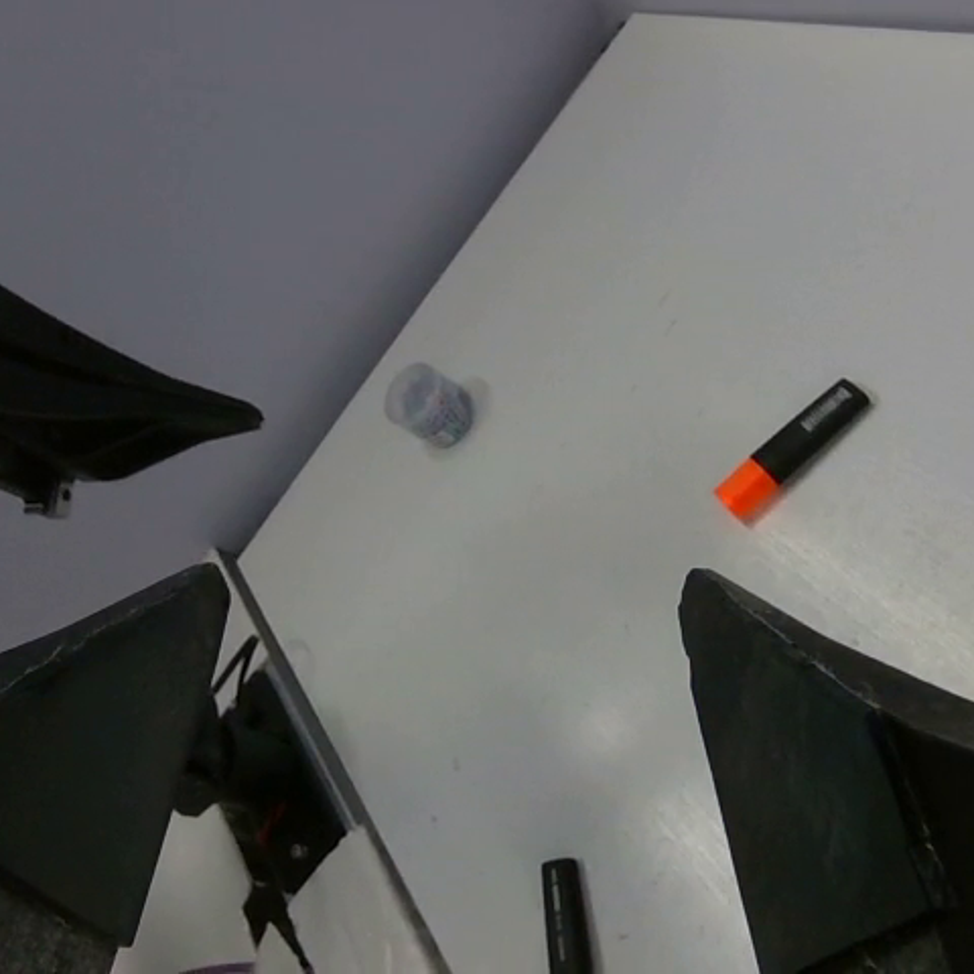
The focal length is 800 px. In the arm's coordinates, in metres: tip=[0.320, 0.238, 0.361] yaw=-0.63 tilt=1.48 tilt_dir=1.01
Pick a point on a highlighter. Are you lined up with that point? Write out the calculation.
Highlighter: at (749, 488)
Where the gripper would land, going straight down: (924, 838)
Error right in the image ≈ -0.039 m
Error up in the image ≈ 0.199 m
Image right, in the arm's axes = (cos(yaw), sin(yaw)) = (cos(-0.63), sin(-0.63)) = (0.808, -0.589)
Image up, in the arm's axes = (-sin(yaw), cos(yaw)) = (0.589, 0.808)
Move = error right × image right + error up × image up = -0.039 × (0.808, -0.589) + 0.199 × (0.589, 0.808) = (0.086, 0.184) m
Target = tip + move = (0.320, 0.238) + (0.086, 0.184) = (0.406, 0.422) m
Distance to move = √(0.086² + 0.184²) = 0.203 m
Lined up (within 0.02 m)? 0.203 ≥ 0.02, so no
